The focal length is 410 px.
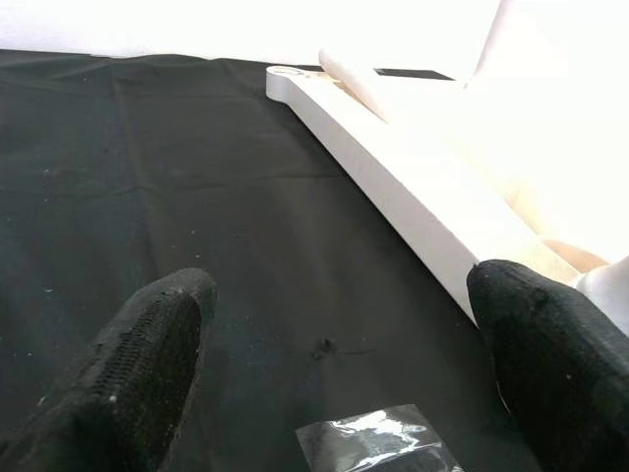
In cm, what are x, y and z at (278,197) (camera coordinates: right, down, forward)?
(-2.4, -2.7, 27.9)

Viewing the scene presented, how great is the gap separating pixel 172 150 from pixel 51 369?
0.656 feet

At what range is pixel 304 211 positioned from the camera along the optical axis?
0.879ft

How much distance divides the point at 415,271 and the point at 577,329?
16.9 cm

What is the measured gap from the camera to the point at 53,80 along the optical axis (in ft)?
1.378

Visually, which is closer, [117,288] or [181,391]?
[181,391]

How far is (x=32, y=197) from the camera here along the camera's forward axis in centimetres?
24.6

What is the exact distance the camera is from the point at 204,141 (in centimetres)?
33.8

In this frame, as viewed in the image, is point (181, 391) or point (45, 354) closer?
point (181, 391)

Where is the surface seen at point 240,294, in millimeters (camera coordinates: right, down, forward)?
(-36, 29, 201)

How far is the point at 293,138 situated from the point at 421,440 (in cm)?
27.4

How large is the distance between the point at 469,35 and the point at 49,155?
2.621 ft

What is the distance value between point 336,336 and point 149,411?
0.132 meters

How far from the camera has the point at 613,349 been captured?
0.060m

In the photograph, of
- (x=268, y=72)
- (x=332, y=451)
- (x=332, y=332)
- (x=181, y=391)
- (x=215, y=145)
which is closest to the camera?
(x=181, y=391)

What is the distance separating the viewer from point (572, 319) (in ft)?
0.219

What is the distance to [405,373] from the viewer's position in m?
0.179

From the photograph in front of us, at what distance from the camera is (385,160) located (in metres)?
0.286

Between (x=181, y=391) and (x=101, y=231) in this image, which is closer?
(x=181, y=391)

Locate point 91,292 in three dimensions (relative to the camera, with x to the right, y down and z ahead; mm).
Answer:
(-105, 27, 189)

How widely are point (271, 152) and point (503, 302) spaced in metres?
0.275

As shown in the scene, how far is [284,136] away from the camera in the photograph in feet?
1.195

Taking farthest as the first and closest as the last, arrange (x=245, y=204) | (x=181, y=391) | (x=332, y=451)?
(x=245, y=204)
(x=332, y=451)
(x=181, y=391)
